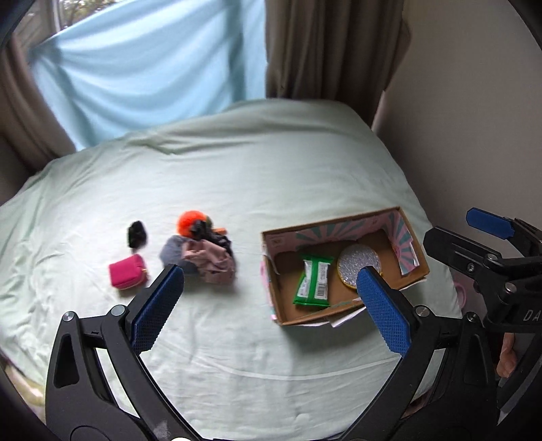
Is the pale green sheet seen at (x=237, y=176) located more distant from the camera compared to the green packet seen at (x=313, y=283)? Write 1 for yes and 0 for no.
1
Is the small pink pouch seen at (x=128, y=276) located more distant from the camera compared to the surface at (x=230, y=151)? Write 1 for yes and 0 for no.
0
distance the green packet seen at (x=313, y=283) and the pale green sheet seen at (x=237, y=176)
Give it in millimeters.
353mm
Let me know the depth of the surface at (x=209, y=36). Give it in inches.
25.1in
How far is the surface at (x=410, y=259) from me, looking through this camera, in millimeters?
376mm
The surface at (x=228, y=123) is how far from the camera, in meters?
0.657m
